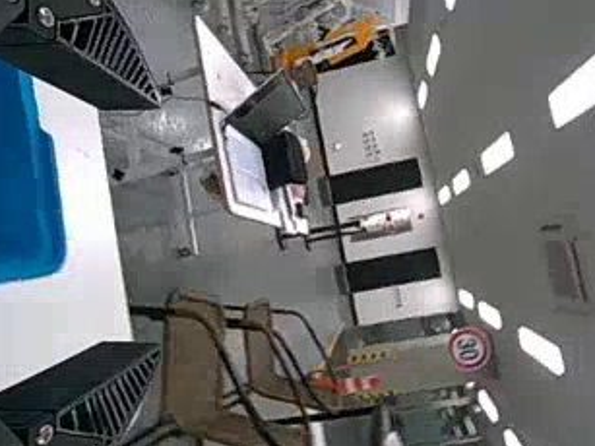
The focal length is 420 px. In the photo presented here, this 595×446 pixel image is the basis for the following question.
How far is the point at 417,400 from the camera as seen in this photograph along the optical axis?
9133 millimetres

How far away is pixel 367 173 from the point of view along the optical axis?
9.524 m

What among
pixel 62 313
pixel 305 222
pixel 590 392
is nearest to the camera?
pixel 62 313

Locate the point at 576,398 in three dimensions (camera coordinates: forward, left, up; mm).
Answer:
(4172, -2870, -1806)

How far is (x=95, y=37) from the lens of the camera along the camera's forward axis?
0.140 meters

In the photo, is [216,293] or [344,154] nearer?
[216,293]

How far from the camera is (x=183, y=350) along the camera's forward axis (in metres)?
1.342

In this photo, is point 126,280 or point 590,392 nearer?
point 126,280

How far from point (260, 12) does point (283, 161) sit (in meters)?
4.392

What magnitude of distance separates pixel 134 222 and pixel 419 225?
8278 millimetres

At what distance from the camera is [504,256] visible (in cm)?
558.4

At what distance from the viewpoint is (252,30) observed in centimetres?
517.9

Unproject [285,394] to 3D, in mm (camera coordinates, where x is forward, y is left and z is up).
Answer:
(1911, 51, -780)

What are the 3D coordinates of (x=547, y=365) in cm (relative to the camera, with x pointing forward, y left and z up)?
(479.3, -294.0, -167.7)

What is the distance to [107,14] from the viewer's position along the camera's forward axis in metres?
0.143

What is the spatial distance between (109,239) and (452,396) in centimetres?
1021.1

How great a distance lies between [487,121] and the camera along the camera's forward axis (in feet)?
17.076

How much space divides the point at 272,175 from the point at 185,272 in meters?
1.150

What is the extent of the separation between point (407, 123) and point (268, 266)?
621.6cm

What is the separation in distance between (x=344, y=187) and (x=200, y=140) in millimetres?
6811

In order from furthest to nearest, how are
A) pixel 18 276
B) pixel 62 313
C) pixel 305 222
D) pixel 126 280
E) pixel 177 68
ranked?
pixel 177 68
pixel 305 222
pixel 126 280
pixel 62 313
pixel 18 276

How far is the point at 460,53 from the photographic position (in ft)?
18.666

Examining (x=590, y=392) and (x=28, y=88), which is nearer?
(x=28, y=88)
